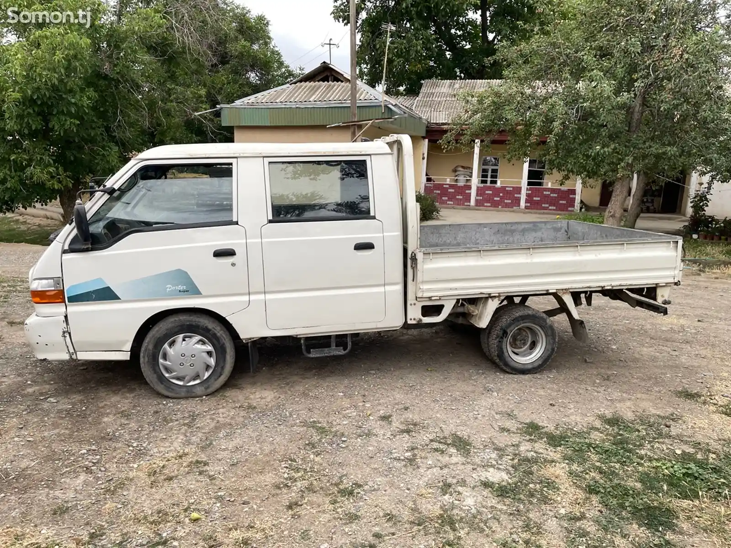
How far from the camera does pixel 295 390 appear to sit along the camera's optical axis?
4848mm

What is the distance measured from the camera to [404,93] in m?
31.1

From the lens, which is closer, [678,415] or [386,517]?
[386,517]

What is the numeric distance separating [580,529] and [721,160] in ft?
37.5

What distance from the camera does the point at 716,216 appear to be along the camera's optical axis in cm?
1853

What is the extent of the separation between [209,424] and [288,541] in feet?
4.91

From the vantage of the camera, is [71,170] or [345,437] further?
[71,170]

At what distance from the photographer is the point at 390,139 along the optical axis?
17.0 feet

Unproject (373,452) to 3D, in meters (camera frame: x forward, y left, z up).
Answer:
(3.85, -0.06, -1.24)

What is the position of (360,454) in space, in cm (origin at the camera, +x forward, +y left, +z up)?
(383, 4, -124)

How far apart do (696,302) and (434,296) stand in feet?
19.2

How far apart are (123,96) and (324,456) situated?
13481mm

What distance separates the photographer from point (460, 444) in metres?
3.97

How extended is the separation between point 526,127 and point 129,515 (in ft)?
42.8

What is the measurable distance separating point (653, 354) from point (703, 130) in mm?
8582

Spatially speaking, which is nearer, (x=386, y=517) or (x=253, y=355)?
(x=386, y=517)

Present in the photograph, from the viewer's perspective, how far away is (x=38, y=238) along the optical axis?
17875 millimetres

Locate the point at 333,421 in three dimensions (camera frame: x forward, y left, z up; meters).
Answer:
(4.29, 0.24, -1.14)

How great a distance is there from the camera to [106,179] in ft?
15.8

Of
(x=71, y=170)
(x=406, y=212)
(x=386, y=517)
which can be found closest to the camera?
(x=386, y=517)

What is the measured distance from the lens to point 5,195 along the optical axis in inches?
511

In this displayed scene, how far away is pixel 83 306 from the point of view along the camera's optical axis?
14.0 feet

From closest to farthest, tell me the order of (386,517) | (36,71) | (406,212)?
(386,517), (406,212), (36,71)
